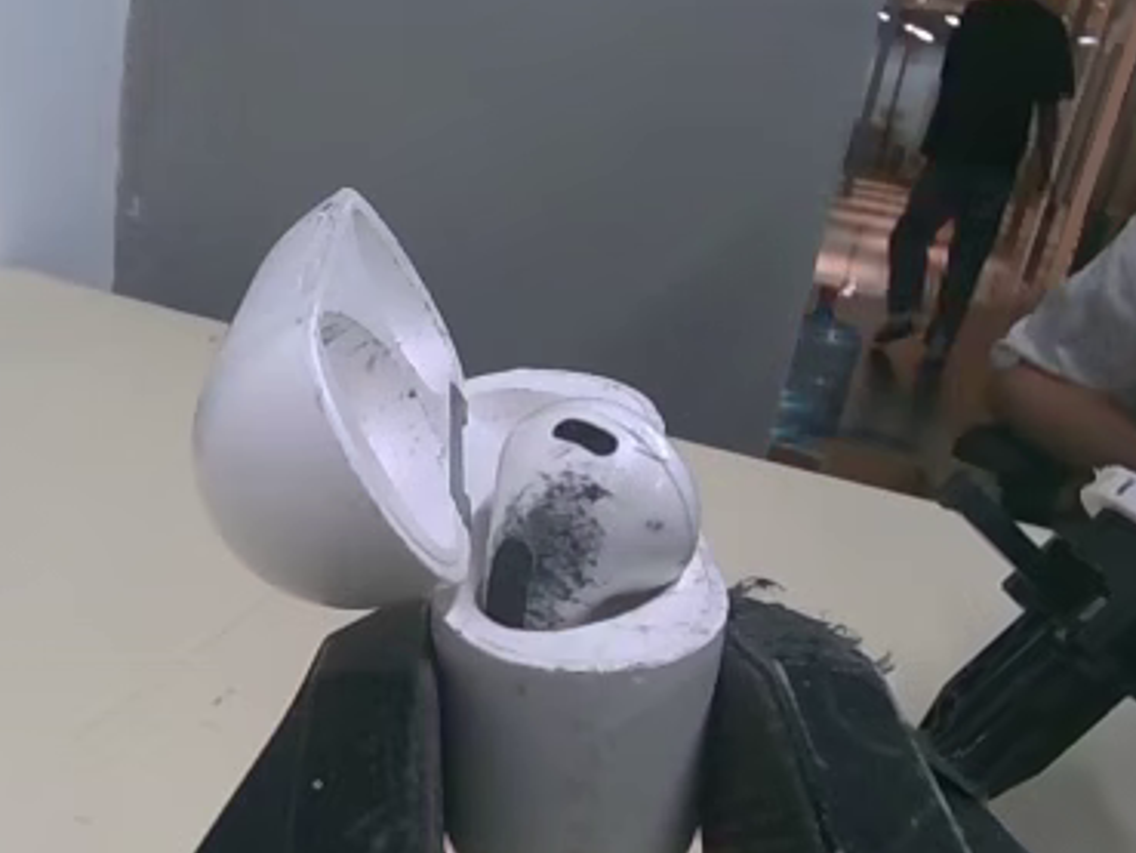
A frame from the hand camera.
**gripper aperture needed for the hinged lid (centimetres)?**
1.9 cm

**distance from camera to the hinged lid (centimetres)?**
7.8 cm

